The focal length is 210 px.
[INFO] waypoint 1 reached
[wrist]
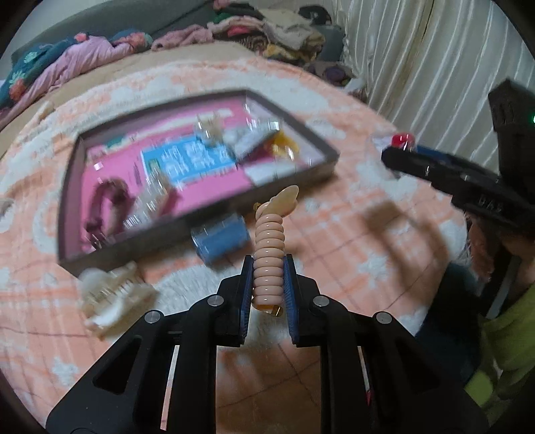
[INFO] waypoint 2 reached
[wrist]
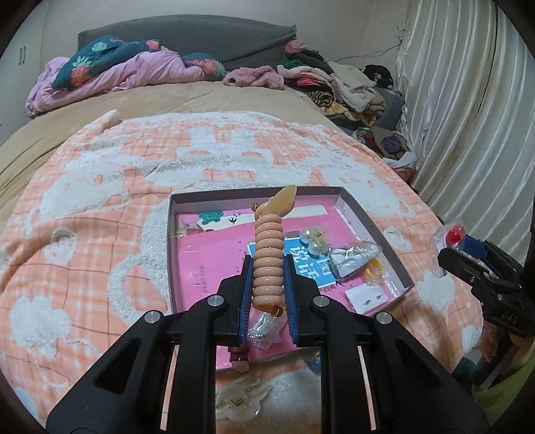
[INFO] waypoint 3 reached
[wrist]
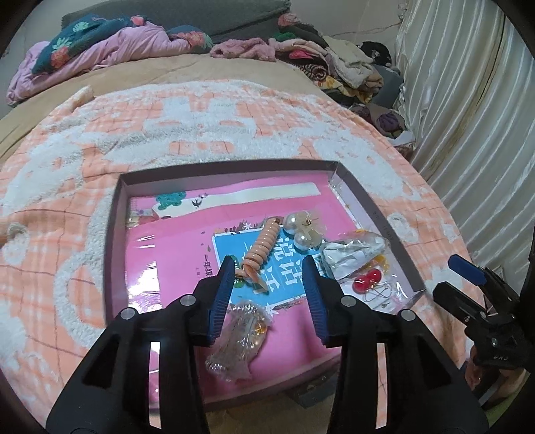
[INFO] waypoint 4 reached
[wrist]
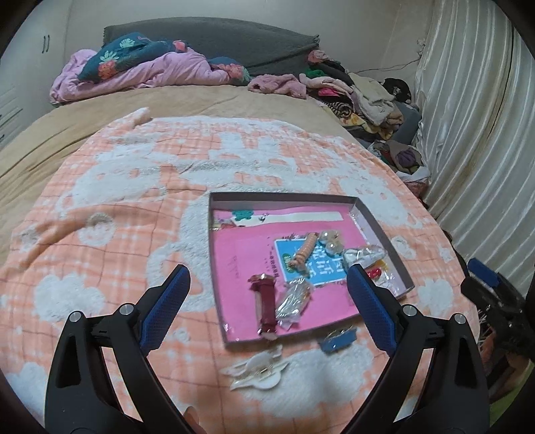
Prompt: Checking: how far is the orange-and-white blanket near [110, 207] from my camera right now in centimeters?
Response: about 26.0 centimetres

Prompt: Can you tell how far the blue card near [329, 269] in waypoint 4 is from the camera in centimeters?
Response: about 30.0 centimetres

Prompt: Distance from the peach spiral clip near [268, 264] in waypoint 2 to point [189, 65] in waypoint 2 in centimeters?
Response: about 148.0 centimetres

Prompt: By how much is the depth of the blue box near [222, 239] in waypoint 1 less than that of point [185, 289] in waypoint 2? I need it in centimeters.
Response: 5.7 centimetres

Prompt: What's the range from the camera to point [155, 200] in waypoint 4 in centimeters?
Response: about 31.3 centimetres

